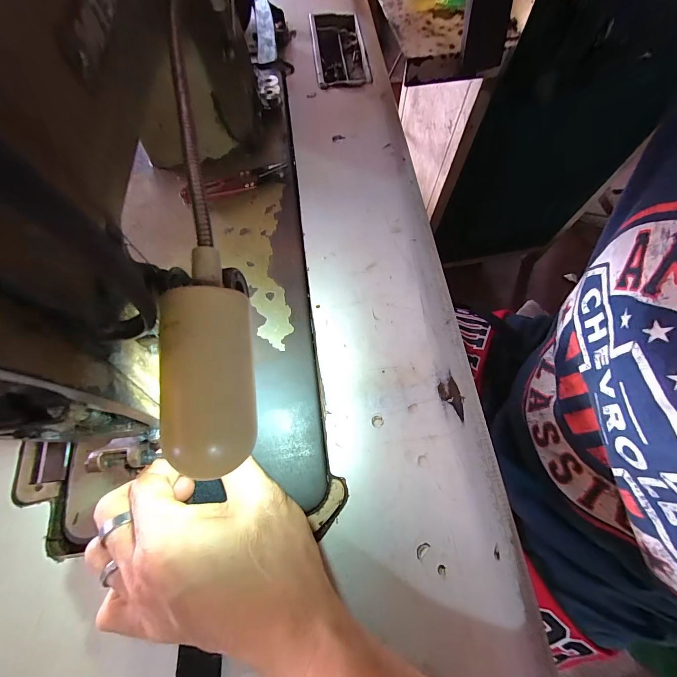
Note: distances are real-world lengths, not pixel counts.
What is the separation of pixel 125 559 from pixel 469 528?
0.196 meters

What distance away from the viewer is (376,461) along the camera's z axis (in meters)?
0.219

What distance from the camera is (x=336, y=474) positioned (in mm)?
217

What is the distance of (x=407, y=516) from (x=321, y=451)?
6.9cm

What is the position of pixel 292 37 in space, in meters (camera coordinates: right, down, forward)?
(-0.056, -0.368, 0.389)

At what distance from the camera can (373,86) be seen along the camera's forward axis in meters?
0.362

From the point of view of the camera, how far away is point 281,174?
0.314 metres

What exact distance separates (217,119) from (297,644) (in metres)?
0.371

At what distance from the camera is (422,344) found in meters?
0.251

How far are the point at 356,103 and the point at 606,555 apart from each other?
54.8 cm

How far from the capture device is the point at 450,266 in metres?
1.025

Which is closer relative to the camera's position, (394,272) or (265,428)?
(265,428)

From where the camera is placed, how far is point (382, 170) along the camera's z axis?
31.6 centimetres

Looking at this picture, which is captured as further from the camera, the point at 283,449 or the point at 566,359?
the point at 566,359

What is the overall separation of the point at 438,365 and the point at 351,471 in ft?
0.333

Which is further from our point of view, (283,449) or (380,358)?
(380,358)

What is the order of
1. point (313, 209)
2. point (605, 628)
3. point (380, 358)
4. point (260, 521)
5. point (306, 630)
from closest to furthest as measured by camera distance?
point (306, 630) → point (260, 521) → point (380, 358) → point (313, 209) → point (605, 628)

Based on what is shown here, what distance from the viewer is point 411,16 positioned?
493 mm

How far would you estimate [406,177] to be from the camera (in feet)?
1.059

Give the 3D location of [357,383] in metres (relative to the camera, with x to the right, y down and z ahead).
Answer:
(0.014, 0.034, 0.238)

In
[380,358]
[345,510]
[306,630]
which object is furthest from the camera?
[380,358]

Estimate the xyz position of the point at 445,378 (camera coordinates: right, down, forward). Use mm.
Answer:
(81, 31, 241)

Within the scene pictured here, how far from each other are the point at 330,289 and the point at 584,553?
388 millimetres
